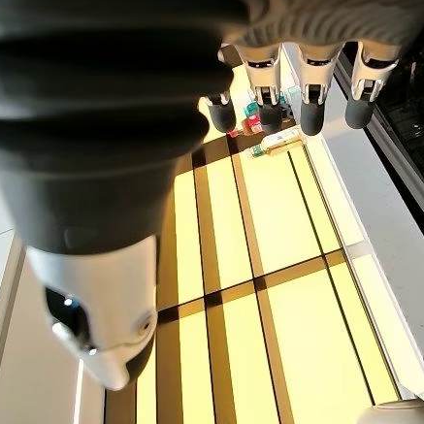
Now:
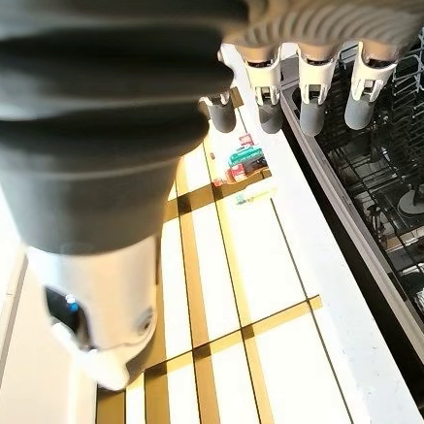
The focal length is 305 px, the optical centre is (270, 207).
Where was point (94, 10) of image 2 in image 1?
on the gripper
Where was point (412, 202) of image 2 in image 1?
out of view
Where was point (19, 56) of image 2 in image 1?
on the gripper
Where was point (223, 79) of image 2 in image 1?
on the gripper
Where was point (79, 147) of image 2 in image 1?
on the gripper
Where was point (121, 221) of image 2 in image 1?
on the gripper
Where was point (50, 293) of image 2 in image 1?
on the gripper
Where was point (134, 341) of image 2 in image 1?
on the gripper
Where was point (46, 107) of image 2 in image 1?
on the gripper
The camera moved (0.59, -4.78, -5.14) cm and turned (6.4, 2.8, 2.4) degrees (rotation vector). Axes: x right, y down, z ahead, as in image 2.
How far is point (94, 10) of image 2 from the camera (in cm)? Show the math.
Match in image 1: it moves with the camera, so can't triangulate
Estimated depth ≈ 4.3 cm
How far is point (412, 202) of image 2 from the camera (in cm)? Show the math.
Match in image 1: out of view, so can't triangulate
Estimated depth ≈ 63.0 cm
